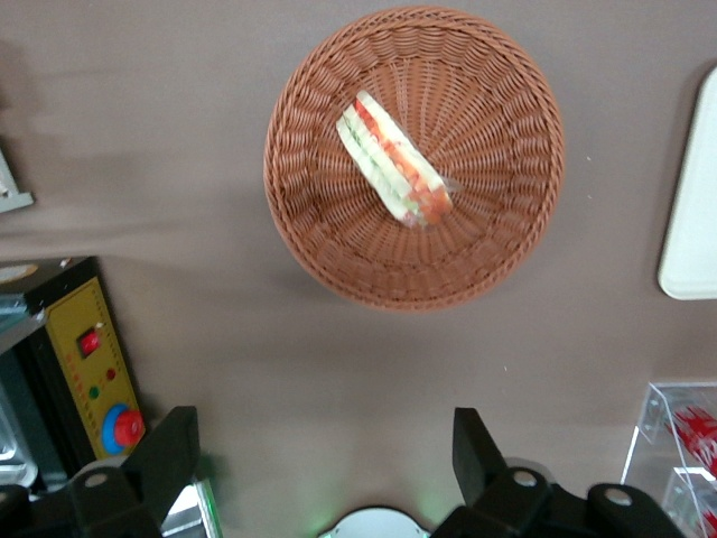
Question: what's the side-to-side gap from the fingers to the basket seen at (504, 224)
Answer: right by 0.169 m

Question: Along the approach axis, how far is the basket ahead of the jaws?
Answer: around 0.319 m

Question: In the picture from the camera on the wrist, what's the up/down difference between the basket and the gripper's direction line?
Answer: up by 0.055 m

